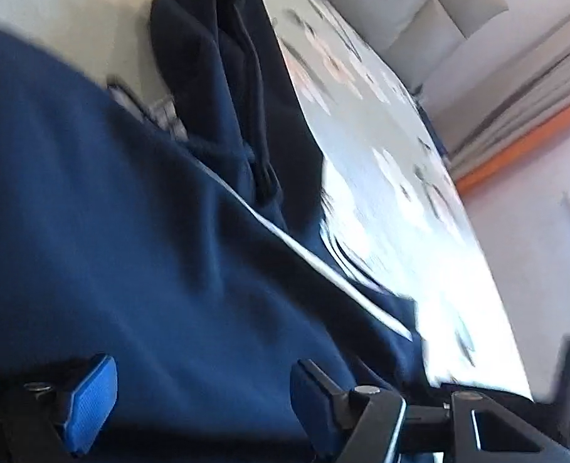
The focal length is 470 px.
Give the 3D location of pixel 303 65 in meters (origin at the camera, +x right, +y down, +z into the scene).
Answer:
(0.038, -0.288, 0.784)

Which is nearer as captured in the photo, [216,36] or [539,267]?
[216,36]

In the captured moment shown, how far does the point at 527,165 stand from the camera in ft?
6.352

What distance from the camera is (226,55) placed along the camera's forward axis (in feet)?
1.359

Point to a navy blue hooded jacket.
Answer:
(97, 222)

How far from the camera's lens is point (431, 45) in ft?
5.699

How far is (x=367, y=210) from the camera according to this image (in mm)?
636

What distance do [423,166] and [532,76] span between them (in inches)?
47.76

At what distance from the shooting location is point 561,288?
168.5 cm

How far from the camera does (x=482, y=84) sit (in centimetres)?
211.4

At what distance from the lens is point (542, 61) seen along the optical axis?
1.888m

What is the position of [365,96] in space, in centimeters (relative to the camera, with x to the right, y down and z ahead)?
(19.9, -32.0, 107.8)

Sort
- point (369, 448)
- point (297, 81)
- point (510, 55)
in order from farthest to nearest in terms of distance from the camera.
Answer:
point (510, 55), point (297, 81), point (369, 448)

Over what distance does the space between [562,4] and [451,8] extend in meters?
0.737

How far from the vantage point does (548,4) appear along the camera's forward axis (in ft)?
5.843

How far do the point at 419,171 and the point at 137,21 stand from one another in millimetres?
840

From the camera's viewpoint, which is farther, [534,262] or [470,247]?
[534,262]

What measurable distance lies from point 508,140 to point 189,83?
1.919 m
